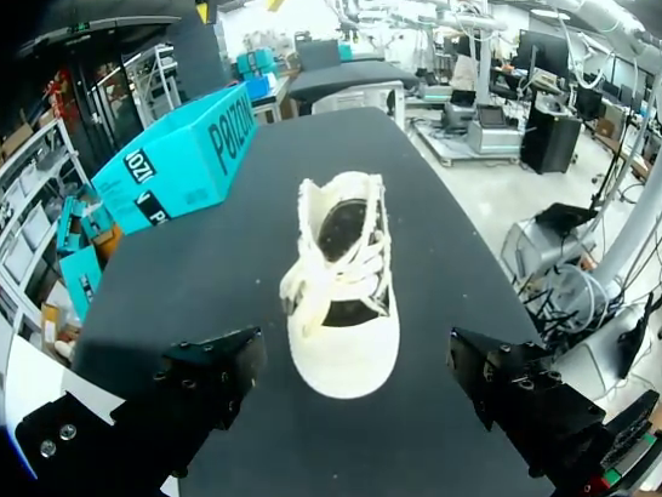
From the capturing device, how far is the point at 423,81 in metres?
2.813

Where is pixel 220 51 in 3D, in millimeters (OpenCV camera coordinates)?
(-796, -1307, 1221)

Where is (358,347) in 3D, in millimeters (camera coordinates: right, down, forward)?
(19, 73, 177)

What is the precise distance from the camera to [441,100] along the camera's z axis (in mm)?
2658

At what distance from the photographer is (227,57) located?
4.424ft

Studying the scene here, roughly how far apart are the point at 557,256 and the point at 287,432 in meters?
1.053

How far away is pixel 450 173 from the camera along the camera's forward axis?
1.666 meters

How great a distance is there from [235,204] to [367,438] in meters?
0.397

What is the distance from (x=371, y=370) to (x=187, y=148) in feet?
1.324

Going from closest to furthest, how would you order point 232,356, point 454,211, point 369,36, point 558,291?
point 232,356, point 454,211, point 558,291, point 369,36

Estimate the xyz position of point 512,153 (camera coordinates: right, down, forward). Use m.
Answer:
(1.478, -0.799, 1.621)

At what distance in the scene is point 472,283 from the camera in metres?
0.243

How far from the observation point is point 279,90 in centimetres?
131.7

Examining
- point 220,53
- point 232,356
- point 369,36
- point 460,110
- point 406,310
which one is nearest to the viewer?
point 232,356

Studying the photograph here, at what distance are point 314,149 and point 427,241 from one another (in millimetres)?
342

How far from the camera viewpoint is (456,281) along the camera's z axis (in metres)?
0.249

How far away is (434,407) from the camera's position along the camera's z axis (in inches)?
6.65

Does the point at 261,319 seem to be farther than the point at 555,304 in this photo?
No

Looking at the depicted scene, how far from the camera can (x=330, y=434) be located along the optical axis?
17.0cm

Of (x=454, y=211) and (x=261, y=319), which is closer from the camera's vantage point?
(x=261, y=319)

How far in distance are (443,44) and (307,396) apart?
447.9cm

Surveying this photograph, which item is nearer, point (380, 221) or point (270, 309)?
point (380, 221)

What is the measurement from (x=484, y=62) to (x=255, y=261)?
227.9 centimetres
